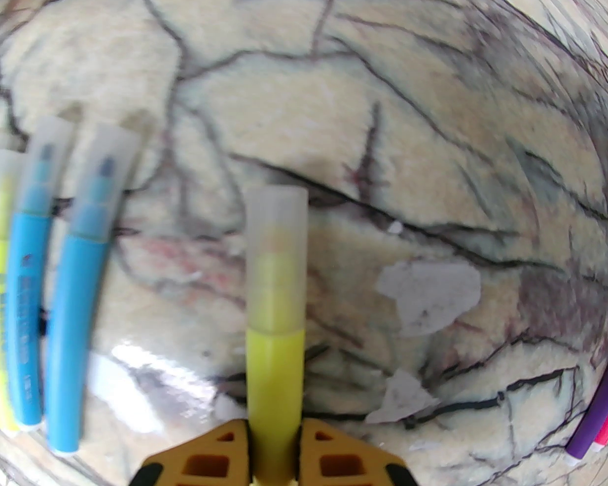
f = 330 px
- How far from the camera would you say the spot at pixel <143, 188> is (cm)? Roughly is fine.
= 9
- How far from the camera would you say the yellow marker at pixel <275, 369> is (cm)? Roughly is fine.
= 8
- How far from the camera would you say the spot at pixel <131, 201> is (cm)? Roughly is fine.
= 9
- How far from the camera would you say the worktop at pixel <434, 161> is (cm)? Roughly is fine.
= 10
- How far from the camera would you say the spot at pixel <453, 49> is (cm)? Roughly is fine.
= 9
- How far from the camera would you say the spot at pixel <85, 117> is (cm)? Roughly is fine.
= 9
